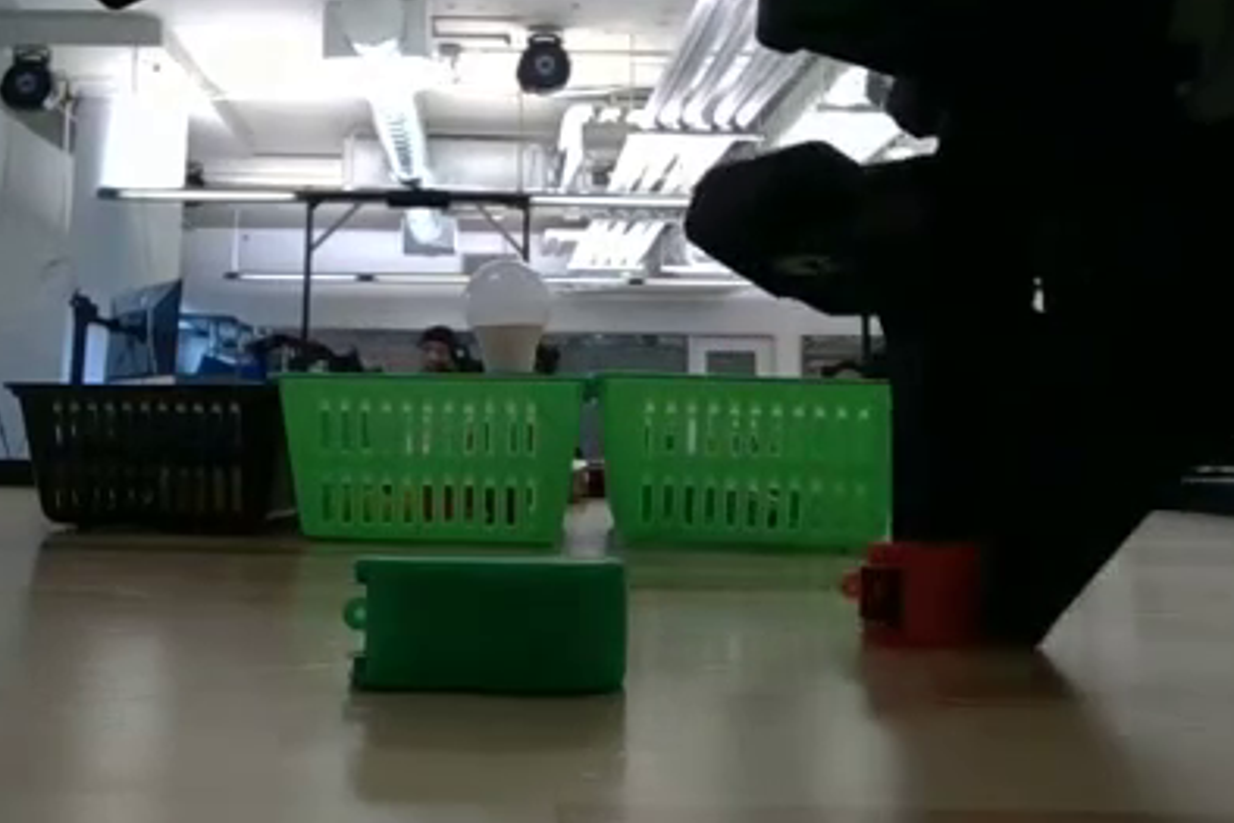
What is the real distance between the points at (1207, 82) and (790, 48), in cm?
7.1
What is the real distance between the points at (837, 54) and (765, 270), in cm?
8.4
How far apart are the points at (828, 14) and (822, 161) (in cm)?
6.7
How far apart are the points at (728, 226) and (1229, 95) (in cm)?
10.3
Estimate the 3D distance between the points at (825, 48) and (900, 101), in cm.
2.6
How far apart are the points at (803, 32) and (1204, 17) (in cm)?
6.5
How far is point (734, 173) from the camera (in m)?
0.257
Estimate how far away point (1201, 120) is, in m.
0.178
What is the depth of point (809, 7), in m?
0.180
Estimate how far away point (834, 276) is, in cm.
29.2
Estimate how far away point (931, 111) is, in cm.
21.2
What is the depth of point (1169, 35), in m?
0.169
